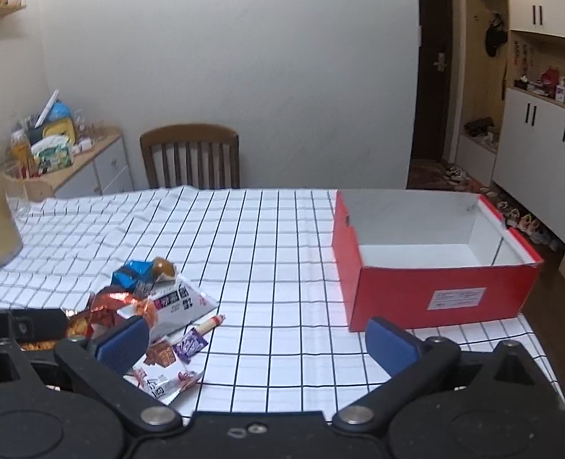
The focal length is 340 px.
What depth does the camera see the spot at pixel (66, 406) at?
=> 1.9 inches
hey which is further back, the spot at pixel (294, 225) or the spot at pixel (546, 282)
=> the spot at pixel (546, 282)
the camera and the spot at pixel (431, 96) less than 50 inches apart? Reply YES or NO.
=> NO
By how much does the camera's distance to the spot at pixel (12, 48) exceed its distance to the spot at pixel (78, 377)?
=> 30.3 inches
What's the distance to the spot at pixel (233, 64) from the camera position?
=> 47.2 inches
